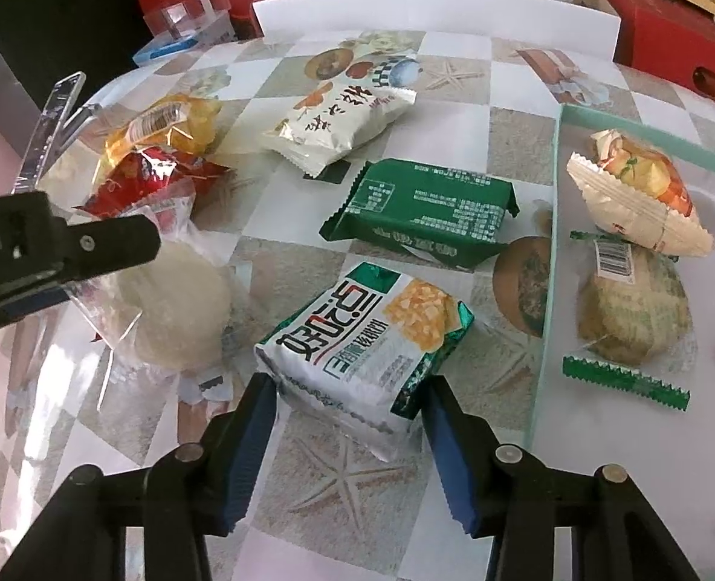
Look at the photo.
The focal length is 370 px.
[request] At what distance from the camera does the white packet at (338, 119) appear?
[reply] 199 mm.
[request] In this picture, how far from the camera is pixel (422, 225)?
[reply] 146 mm.
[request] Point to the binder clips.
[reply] Not found.
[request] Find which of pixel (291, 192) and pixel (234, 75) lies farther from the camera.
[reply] Pixel (234, 75).
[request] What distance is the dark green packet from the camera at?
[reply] 150 mm.
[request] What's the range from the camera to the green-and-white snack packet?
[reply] 112 mm.
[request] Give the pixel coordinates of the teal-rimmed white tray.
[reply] (555, 219)
